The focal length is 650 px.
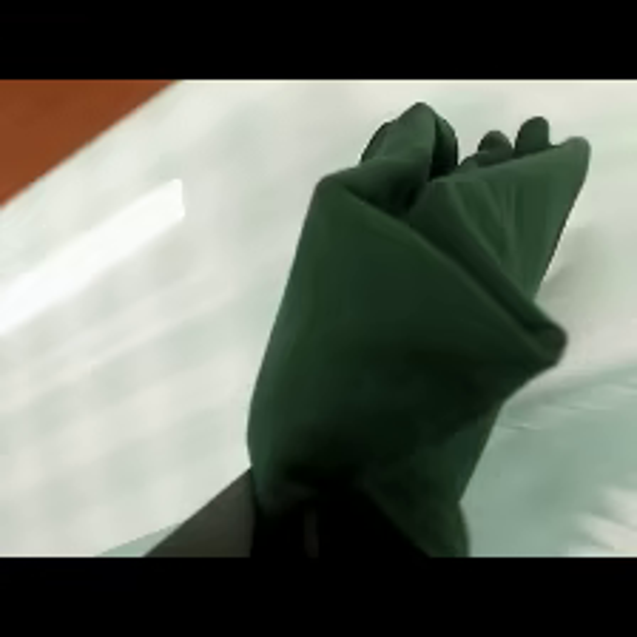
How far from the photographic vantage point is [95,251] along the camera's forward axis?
621 millimetres

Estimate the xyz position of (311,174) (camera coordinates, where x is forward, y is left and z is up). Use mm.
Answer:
(517, -28, 142)

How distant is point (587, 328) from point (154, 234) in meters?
0.37

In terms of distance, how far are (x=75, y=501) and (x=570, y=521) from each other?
41.6 centimetres

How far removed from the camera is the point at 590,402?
15.49 inches

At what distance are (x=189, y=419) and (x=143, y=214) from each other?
19.7 centimetres

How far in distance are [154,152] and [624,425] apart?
17.54 inches

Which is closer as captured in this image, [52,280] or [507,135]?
[507,135]

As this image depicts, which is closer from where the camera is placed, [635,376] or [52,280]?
[635,376]

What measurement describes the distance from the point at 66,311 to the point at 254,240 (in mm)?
214

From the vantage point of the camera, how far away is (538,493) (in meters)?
0.40

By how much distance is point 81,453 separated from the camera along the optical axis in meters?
0.60

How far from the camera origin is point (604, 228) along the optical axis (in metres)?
0.40

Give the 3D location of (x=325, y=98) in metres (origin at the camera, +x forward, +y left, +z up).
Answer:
(0.518, -0.039, 0.203)

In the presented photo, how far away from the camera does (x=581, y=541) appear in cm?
38.1

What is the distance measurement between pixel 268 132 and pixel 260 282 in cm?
12.8

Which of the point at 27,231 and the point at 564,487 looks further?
the point at 27,231

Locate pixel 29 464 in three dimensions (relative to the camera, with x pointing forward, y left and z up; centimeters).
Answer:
(62.9, 23.8, -10.7)

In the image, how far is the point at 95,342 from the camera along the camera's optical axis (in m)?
0.61

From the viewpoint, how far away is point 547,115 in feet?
1.41

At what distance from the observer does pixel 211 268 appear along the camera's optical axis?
0.56 metres
